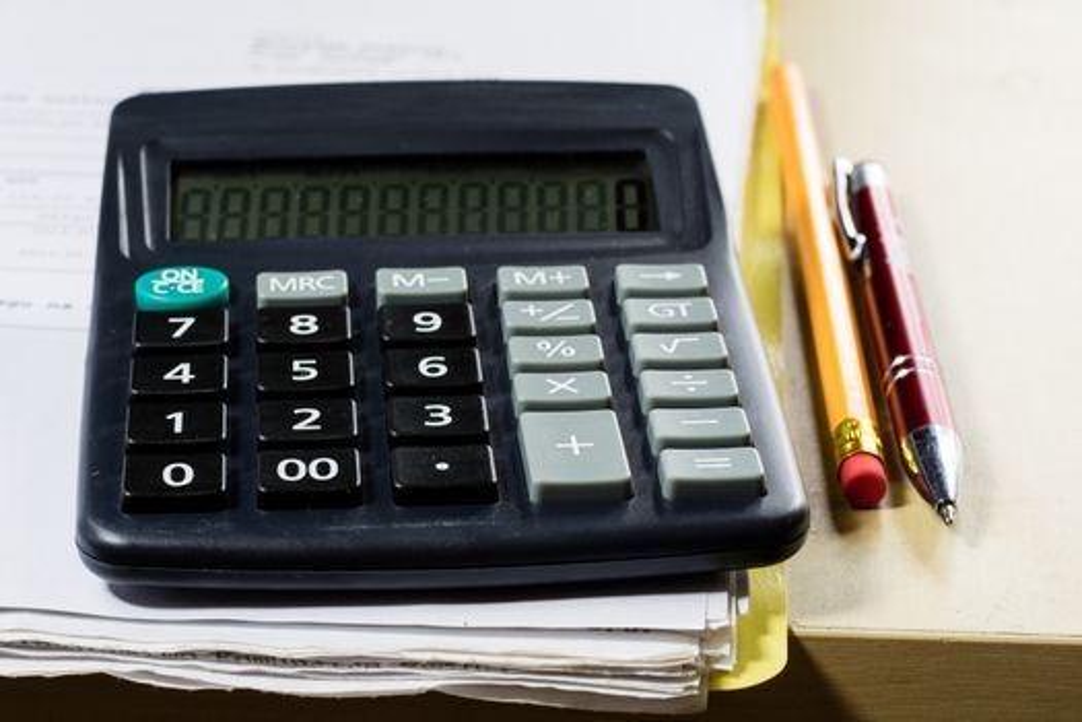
Q: Camera-to-pen clip range, in inches? Digits only.
A: 20.3
Q: Let me know the depth of the calculator keypad at x=440, y=395. Measure in inches. Digits only.
A: 17.8
Q: Tell me the distance from the viewpoint to the black calculator. Measure in inches. Digits only.
A: 18.2
Q: Camera distance of the gray function key at x=573, y=456, in inches? Digits only.
A: 17.2
Q: the depth at the red ballpoint pen, in inches? Digits only.
A: 19.1
Q: Tell me the distance from the viewpoint to the yellow pencil. Measure in inches. Digits only.
A: 19.6
